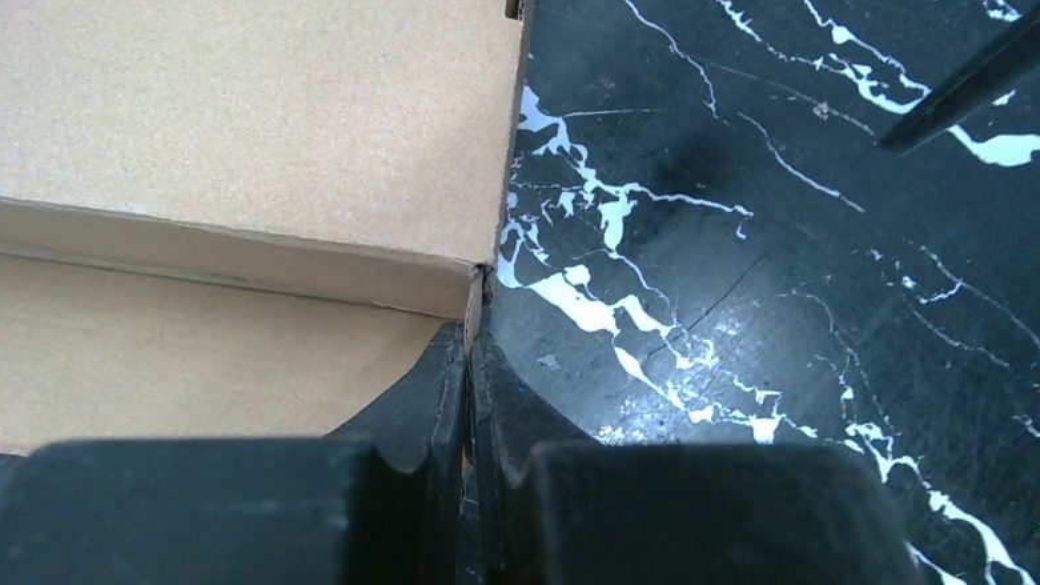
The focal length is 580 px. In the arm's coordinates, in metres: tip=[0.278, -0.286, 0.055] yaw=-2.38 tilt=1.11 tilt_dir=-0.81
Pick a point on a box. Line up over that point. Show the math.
Box: pixel (219, 115)
Where the gripper would land: (468, 352)
Offset right in the picture ≈ -0.061 m
Offset up in the picture ≈ 0.052 m
Picture right, in the arm's axes = (cos(yaw), sin(yaw)) = (cos(-2.38), sin(-2.38)) = (-0.724, -0.690)
Picture up, in the arm's axes = (-sin(yaw), cos(yaw)) = (0.690, -0.724)
Move = offset right × picture right + offset up × picture up = -0.061 × (-0.724, -0.690) + 0.052 × (0.690, -0.724) = (0.080, 0.004) m
Target = tip + move = (0.278, -0.286) + (0.080, 0.004) = (0.358, -0.282) m
Length of the move = √(0.080² + 0.004²) = 0.080 m
Lined up before the move (within 0.02 m)? 0.080 ≥ 0.02, so no
